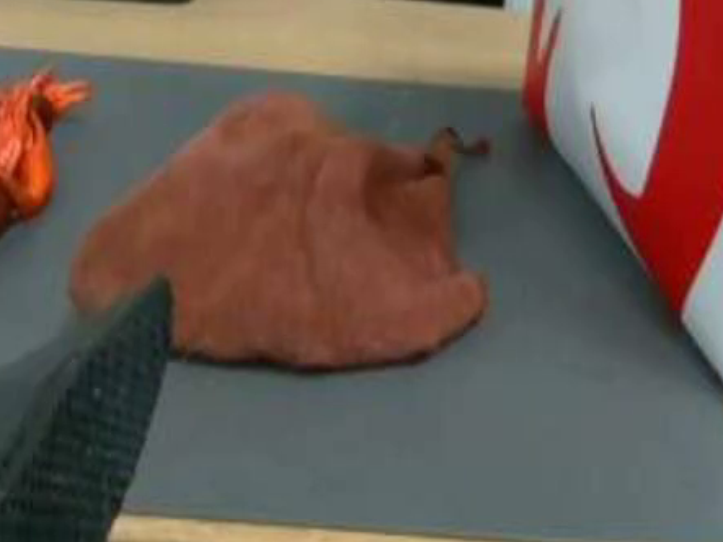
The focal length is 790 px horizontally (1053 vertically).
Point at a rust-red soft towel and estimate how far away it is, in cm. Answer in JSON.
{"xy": [296, 232], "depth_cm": 31.5}
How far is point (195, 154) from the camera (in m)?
0.35
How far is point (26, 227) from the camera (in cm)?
37.3
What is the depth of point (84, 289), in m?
0.30
